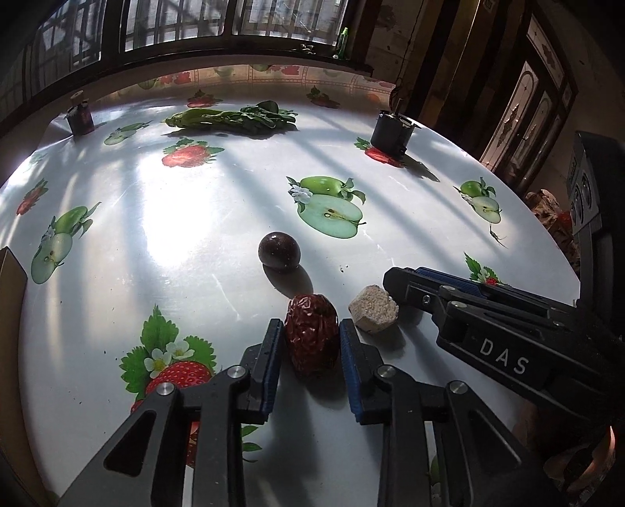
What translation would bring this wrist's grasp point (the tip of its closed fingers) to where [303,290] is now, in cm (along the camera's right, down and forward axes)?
(-0.5, -1.7, 2.0)

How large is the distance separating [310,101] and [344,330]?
0.516 m

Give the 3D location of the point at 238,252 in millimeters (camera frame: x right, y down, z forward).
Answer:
(-50, -7, 158)

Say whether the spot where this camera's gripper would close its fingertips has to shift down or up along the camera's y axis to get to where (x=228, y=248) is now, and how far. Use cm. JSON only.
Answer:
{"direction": "up", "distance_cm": 4.5}

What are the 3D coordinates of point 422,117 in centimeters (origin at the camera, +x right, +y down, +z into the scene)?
(61.7, -80.4, 105.0)

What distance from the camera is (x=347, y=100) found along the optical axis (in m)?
0.487

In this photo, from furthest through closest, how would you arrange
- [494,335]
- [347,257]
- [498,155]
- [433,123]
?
[498,155], [433,123], [347,257], [494,335]

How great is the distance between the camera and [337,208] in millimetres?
211

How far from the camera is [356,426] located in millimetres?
103

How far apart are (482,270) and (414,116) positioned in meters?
1.311

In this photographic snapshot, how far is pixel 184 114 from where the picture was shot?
0.256 meters

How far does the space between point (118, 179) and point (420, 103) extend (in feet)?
4.684

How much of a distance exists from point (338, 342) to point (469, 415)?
0.238 feet

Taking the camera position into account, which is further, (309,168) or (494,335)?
(309,168)

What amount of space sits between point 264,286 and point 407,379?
100 mm

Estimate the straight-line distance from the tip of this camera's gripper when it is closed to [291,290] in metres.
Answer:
0.028

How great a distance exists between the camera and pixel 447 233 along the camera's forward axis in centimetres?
22.7

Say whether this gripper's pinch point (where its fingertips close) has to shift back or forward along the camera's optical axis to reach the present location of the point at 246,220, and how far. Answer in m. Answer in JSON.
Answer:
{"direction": "forward", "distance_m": 0.048}

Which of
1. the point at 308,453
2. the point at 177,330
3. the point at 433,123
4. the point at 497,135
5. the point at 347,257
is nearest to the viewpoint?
the point at 308,453

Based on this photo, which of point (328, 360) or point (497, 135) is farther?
point (497, 135)

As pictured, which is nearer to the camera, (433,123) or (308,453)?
(308,453)

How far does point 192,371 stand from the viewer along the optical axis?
0.104m

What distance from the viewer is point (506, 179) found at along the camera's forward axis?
6.821ft

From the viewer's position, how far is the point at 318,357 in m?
0.107

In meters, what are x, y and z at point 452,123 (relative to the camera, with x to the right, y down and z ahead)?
(0.787, -0.775, 1.001)

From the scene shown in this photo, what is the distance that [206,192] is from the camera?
191 mm

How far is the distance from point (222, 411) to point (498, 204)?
1.366ft
